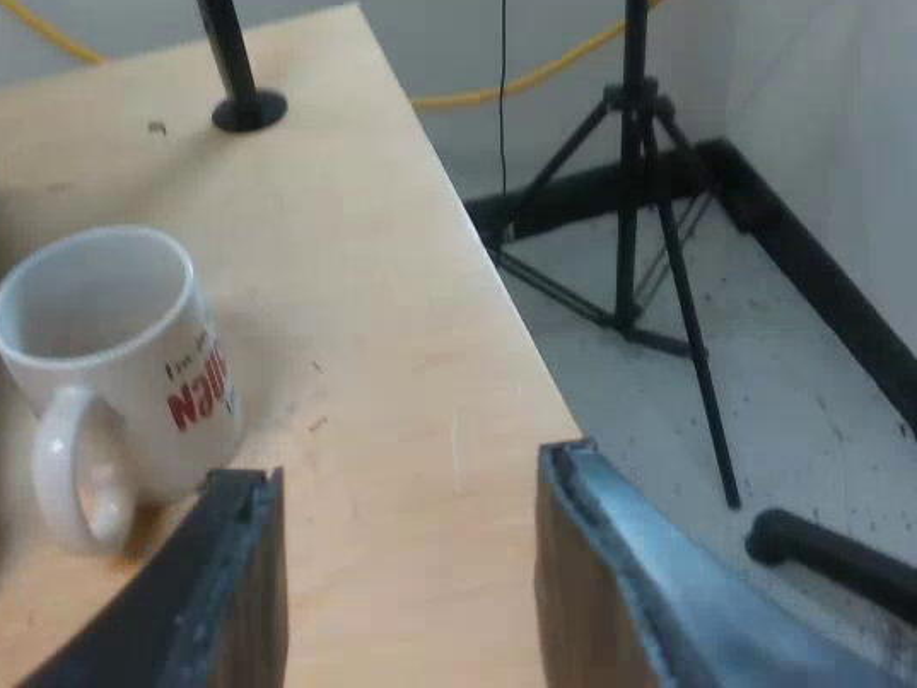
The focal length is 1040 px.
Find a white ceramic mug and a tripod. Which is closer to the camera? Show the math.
White ceramic mug: at (99, 321), depth ≈ 46.5 cm
Tripod: at (637, 99), depth ≈ 118.9 cm
Comparison: 46.5 < 118.9
Closer to the camera: white ceramic mug
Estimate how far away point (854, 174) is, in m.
1.354
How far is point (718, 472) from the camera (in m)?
1.322
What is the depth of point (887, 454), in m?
1.315
